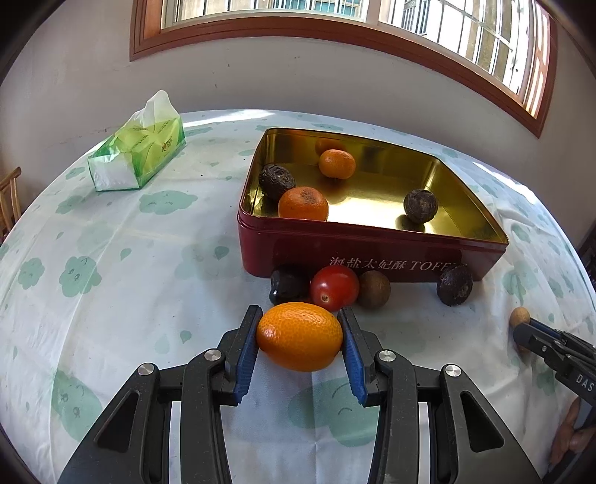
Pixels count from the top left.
Prompt: If a visual-servo error is the small red tomato at (x=334, y=286)'s pixel position minus the green tissue pack's, does the x part of that error point right or left?
a) right b) left
Response: a

Prompt: If you ran a tape measure from the lens to each object, which of the small red tomato at (x=334, y=286) or the green tissue pack would give the larger reading?
a) the small red tomato b) the green tissue pack
Response: b

Prompt: Suppose one were moved onto the camera's line of sight to the other, both keeping their distances. Which of the small red tomato at (x=334, y=286) or the green tissue pack would be blocked?
a) the green tissue pack b) the small red tomato
Response: a

Prompt: From the camera's view, would pushing the green tissue pack on its right side make it slide toward the small red tomato at (x=334, y=286)?
a) yes b) no
Response: b

